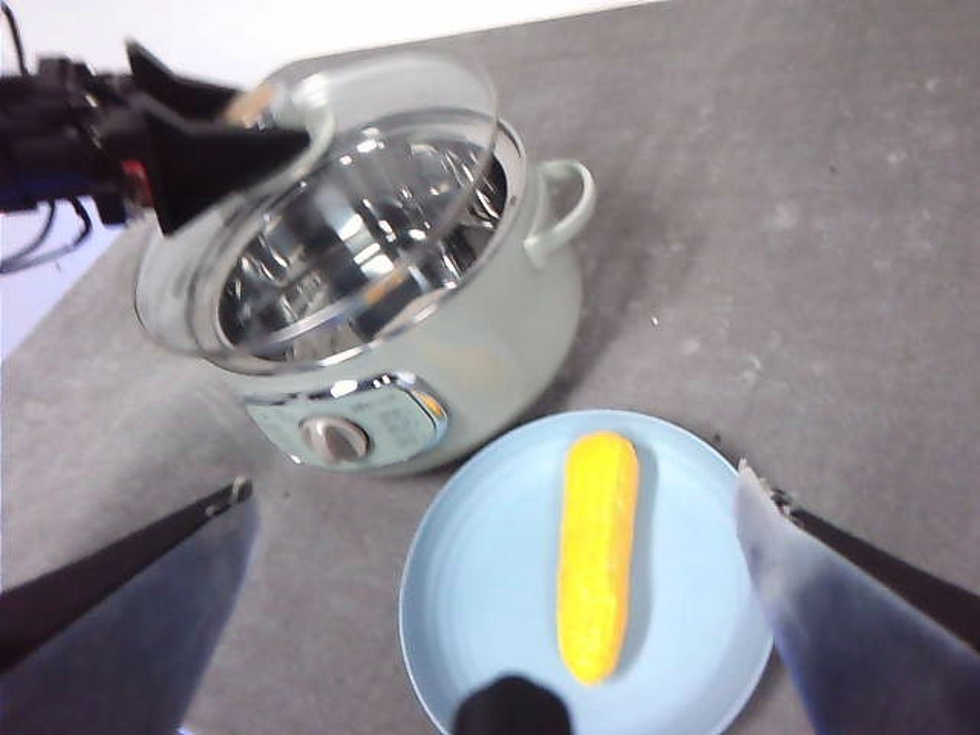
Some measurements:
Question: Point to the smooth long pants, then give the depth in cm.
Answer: I don't see any smooth long pants in this image.

Question: Any corn in view? Write 1 for yes and 0 for no.
Answer: 1

Question: Find the lid. Give the pixel, then the depth in cm.
Answer: (322, 213), 50.7 cm

Question: is there a plate here
Write 1 for yes and 0 for no.
Answer: 1

